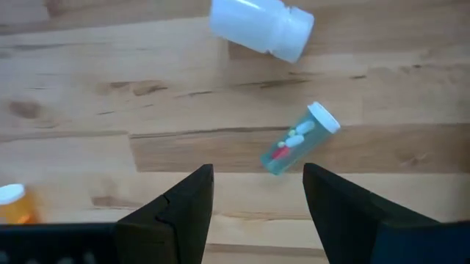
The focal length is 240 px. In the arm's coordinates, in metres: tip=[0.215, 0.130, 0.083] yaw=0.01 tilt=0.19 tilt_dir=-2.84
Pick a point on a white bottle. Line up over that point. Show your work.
White bottle: pixel (261, 27)
Going straight down, the gripper lands at: (273, 110)
Error right in the picture ≈ -0.009 m
Error up in the picture ≈ 0.062 m
Picture right, in the arm's axes = (cos(yaw), sin(yaw)) = (cos(0.01), sin(0.01)) = (1.000, 0.010)
Picture up, in the arm's axes = (-sin(yaw), cos(yaw)) = (-0.010, 1.000)
Move = error right × picture right + error up × picture up = -0.009 × (1.000, 0.010) + 0.062 × (-0.010, 1.000) = (-0.010, 0.062) m
New position = tip + move = (0.215, 0.130) + (-0.010, 0.062) = (0.205, 0.192) m
Distance to move = √((-0.010)² + 0.062²) = 0.063 m
Already lined up (within 0.02 m)? 0.063 ≥ 0.02, so no
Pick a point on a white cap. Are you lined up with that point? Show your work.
White cap: pixel (324, 117)
Going straight down, the gripper lands at: (273, 110)
Error right in the picture ≈ 0.037 m
Error up in the picture ≈ 0.003 m
Picture right, in the arm's axes = (cos(yaw), sin(yaw)) = (cos(0.01), sin(0.01)) = (1.000, 0.010)
Picture up, in the arm's axes = (-sin(yaw), cos(yaw)) = (-0.010, 1.000)
Move = error right × picture right + error up × picture up = 0.037 × (1.000, 0.010) + 0.003 × (-0.010, 1.000) = (0.037, 0.003) m
New position = tip + move = (0.215, 0.130) + (0.037, 0.003) = (0.252, 0.133) m
Distance to move = √(0.037² + 0.003²) = 0.037 m
Lined up (within 0.02 m)? 0.037 ≥ 0.02, so no
